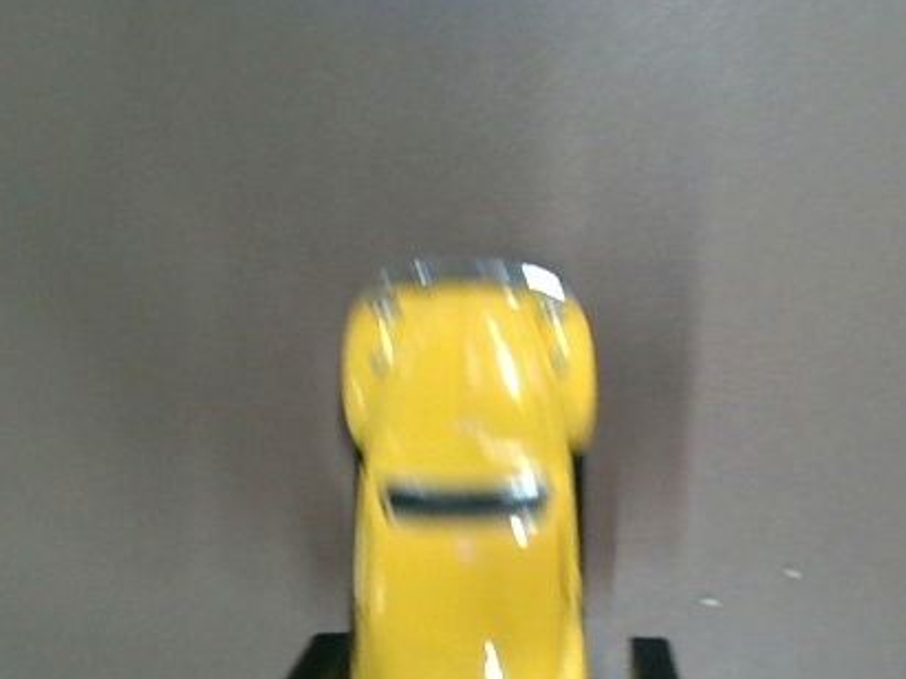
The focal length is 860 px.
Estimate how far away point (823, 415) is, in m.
0.18
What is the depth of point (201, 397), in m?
0.17
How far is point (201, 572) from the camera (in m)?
0.17
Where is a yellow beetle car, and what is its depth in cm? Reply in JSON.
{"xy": [470, 356], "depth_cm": 14.1}
